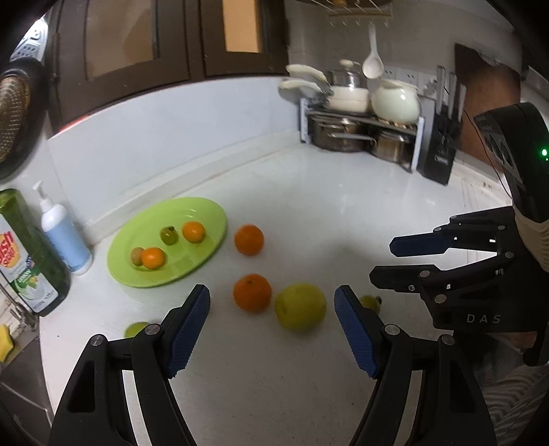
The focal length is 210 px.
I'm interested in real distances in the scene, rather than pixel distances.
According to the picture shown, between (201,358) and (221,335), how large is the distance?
35mm

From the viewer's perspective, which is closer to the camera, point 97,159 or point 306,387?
point 306,387

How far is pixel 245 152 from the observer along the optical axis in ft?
1.826

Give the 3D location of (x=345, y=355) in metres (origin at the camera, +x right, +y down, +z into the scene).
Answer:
(0.072, 0.121, 0.173)

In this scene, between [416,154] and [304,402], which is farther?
[416,154]

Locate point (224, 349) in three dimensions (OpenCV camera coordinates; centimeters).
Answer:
(-4.8, 11.8, 18.8)

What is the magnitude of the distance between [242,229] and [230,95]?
0.392m

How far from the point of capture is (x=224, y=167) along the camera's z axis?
1.724ft

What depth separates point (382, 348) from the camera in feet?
0.207

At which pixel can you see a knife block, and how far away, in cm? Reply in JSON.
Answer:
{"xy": [443, 144], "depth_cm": 39.4}

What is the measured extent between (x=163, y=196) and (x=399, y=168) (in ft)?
2.116

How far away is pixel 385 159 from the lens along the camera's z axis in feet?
1.869

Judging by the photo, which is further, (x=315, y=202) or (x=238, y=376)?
(x=315, y=202)

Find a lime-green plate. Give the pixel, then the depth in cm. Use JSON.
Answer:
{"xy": [191, 212], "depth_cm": 37.1}

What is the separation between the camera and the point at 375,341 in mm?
65

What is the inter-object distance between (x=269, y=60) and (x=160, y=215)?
0.606 meters

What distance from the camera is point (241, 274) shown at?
26.6cm

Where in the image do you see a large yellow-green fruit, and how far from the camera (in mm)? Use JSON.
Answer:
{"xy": [301, 307], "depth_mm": 178}

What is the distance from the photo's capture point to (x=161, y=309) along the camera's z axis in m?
0.225

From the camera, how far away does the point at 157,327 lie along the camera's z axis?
0.072m
